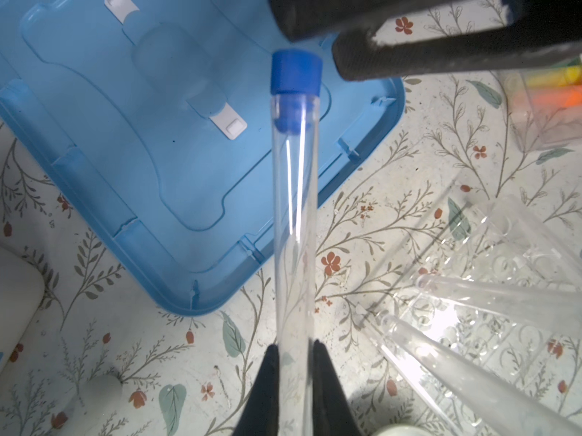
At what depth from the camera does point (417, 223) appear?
194mm

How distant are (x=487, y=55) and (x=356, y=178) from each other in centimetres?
12.1

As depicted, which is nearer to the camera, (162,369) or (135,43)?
(162,369)

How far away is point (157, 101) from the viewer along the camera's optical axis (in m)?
0.203

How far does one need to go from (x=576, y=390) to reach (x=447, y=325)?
0.335ft

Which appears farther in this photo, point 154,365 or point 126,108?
point 126,108

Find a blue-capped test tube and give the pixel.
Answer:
[294,211]

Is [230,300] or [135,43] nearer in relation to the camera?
[230,300]

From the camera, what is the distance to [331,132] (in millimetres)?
198

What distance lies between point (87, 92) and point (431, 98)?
288mm

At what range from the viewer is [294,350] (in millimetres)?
87

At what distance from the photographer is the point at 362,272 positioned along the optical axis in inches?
7.47

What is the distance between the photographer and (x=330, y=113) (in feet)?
0.660

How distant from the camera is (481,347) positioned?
18.1 cm

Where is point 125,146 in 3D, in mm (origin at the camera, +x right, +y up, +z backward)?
(-132, 54, -198)

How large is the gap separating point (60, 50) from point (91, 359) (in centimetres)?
23.6

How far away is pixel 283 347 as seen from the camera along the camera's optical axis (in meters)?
0.088

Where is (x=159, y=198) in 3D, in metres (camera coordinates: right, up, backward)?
(-0.102, 0.014, -0.192)
